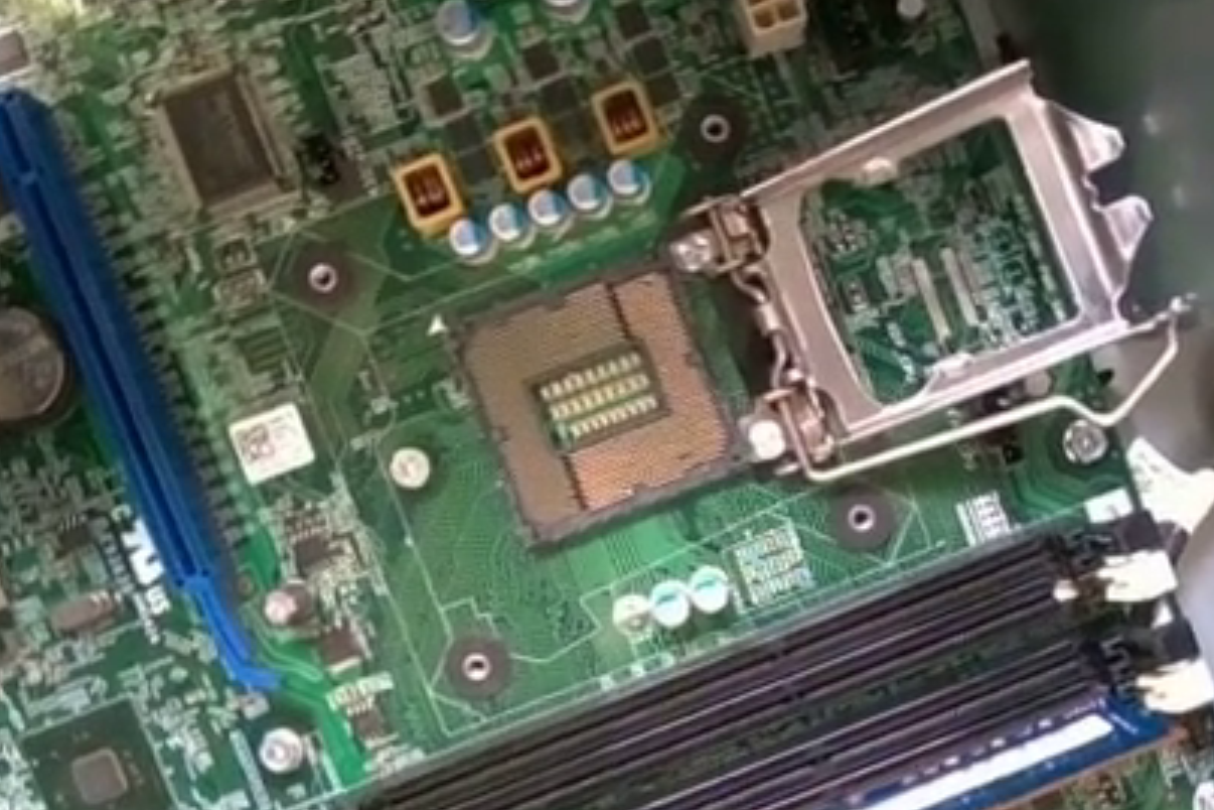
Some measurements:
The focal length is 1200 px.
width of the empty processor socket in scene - 0.039 meters
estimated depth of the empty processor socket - 0.215 meters
